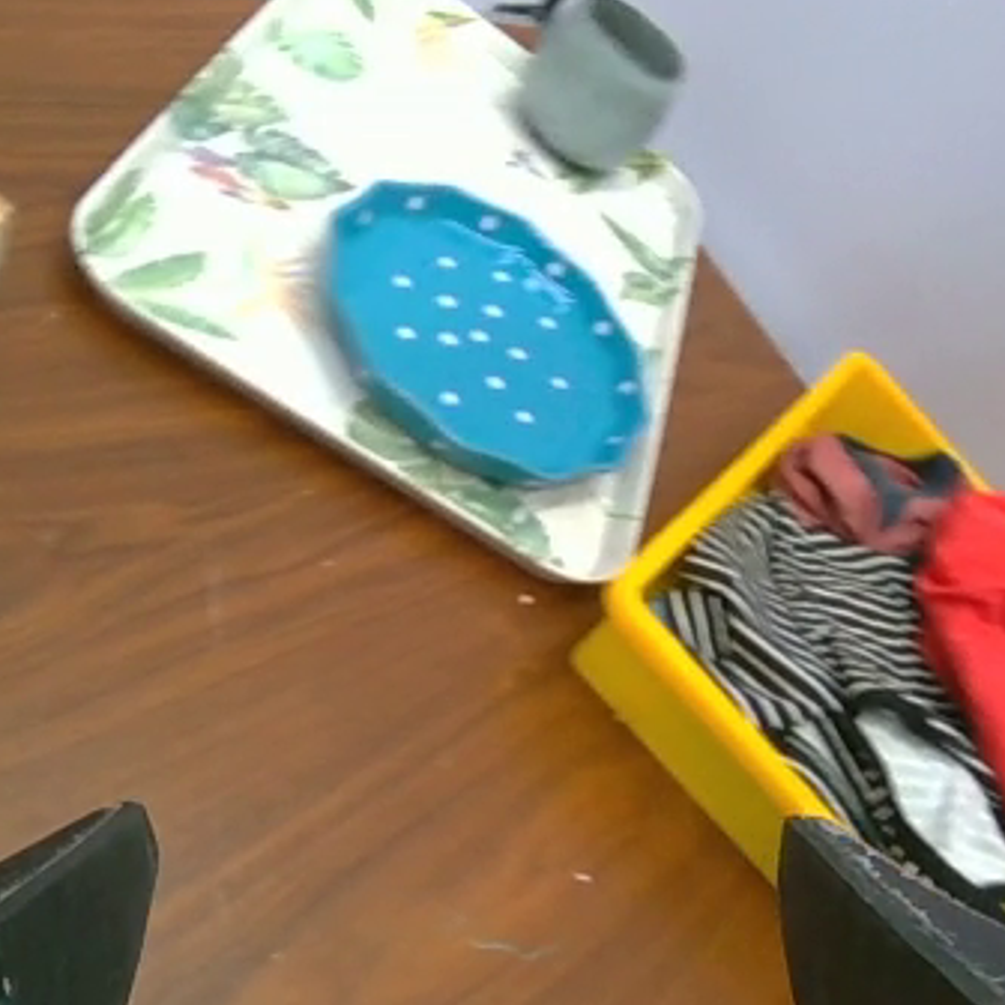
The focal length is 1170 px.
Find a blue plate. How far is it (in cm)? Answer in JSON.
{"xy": [483, 342], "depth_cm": 62.3}
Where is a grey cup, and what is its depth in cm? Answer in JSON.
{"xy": [602, 82], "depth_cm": 74.0}
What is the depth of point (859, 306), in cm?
86.4
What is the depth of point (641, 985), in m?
0.490
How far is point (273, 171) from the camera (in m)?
0.616
